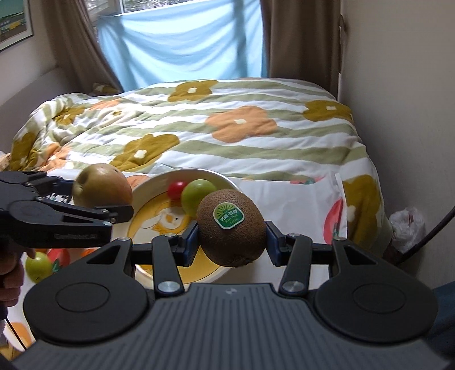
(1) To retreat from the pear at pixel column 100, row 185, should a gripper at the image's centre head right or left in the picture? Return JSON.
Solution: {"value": "right"}
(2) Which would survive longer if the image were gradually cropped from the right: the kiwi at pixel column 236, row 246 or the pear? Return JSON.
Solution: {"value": "the pear"}
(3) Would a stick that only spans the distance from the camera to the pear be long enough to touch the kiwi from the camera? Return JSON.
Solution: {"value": "yes"}
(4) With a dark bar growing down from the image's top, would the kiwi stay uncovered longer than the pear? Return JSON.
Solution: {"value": "yes"}
